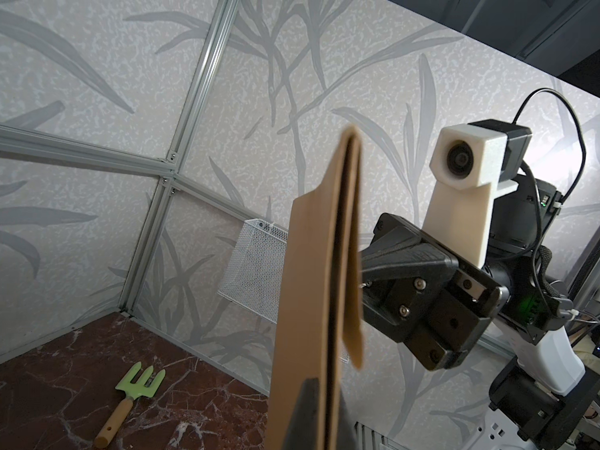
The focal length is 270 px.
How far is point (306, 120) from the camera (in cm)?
68.6
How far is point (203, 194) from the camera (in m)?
0.72
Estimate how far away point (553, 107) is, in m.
0.62
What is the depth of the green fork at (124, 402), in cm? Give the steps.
Actual size ~ 16.9 cm
Endpoints: (94, 439), (153, 368)
Size in pixels = sqrt((153 - 94)**2 + (439 - 368)**2) = 92 px
Depth = focal length * actual size / size in pixels = 270 * 16.9 / 92 = 49.6 cm
